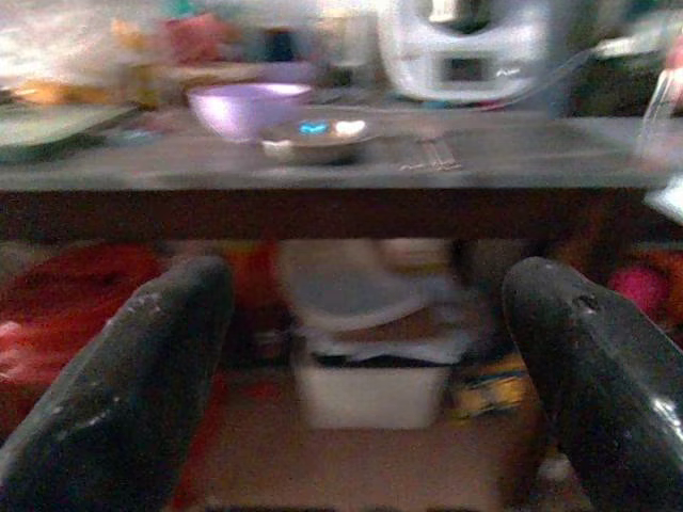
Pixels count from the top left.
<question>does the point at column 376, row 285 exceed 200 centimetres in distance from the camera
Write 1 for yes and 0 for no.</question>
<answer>0</answer>
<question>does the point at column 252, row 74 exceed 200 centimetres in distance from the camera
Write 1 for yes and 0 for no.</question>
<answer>0</answer>
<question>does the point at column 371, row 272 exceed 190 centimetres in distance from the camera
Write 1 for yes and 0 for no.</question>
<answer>0</answer>
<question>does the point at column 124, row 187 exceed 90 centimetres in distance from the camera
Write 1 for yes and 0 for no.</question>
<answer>0</answer>
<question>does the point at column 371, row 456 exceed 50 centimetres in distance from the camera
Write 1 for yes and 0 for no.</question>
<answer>1</answer>
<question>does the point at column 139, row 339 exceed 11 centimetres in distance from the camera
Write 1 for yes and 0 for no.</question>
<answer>0</answer>
